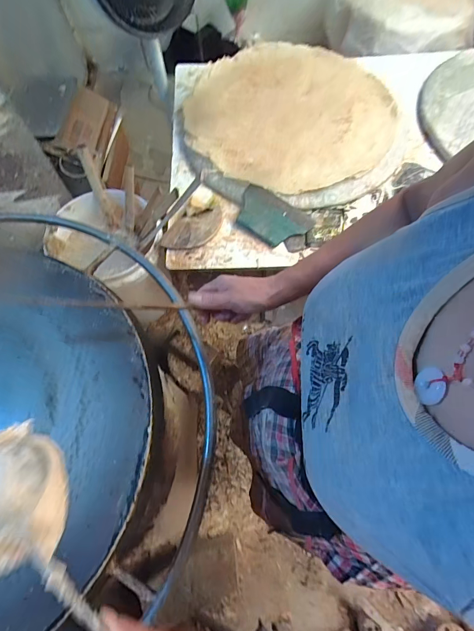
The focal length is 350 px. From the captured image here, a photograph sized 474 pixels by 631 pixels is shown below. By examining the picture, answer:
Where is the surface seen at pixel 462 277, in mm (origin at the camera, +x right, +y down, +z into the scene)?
(144, -24, 222)

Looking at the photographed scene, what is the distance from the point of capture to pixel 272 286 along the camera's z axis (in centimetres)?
46.9

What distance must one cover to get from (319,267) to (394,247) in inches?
7.32

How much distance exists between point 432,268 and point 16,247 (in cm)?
110.4

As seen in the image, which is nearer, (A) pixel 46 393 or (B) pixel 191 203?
(A) pixel 46 393

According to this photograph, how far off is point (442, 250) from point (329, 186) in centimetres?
70.9

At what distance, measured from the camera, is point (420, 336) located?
0.238m

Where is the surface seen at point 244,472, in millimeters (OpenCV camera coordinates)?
(28, 574, 1274)

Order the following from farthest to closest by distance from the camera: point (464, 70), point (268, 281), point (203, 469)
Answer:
1. point (464, 70)
2. point (203, 469)
3. point (268, 281)

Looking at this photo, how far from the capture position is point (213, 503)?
4.031ft

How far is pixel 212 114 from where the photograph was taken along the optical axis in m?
0.991

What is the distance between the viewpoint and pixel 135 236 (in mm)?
964

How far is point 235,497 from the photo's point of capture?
124.2cm

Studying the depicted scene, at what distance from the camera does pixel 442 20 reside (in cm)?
144.9

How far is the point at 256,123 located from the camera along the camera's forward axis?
3.297ft

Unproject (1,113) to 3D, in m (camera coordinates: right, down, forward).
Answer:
(-0.535, -0.460, 0.794)

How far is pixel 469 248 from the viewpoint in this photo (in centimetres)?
22.3

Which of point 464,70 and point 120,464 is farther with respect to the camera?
point 464,70

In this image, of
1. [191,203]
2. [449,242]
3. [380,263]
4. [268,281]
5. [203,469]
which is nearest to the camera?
[449,242]

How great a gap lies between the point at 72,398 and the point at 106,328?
0.119 meters

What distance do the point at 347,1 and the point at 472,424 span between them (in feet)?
6.318

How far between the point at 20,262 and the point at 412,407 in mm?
669

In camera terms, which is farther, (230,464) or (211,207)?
(230,464)
